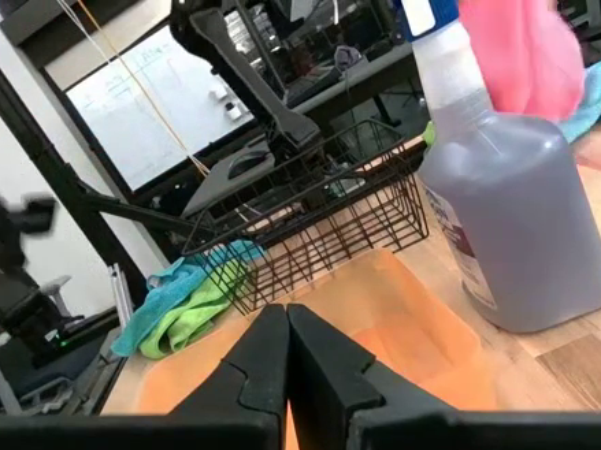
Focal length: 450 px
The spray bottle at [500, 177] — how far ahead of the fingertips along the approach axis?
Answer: Roughly 16.4cm ahead of the tips.
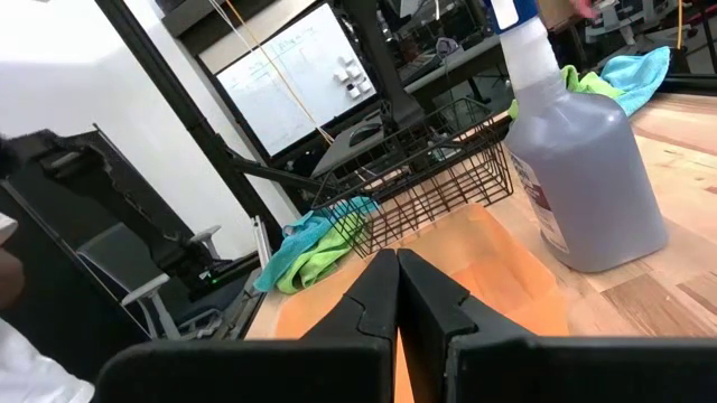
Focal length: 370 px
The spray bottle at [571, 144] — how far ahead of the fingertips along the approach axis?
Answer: Roughly 16.4cm ahead of the tips.
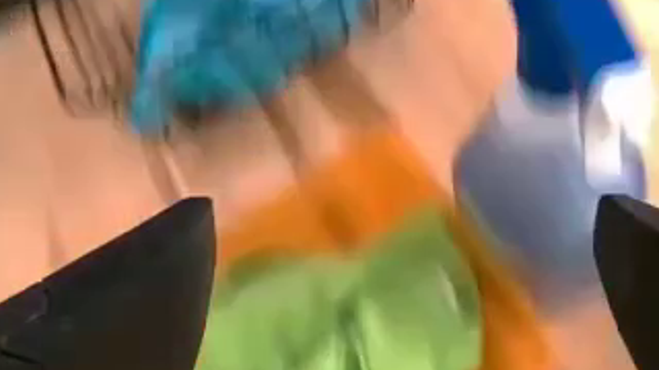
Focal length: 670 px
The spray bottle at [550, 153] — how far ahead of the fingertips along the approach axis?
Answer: Roughly 19.6cm ahead of the tips.
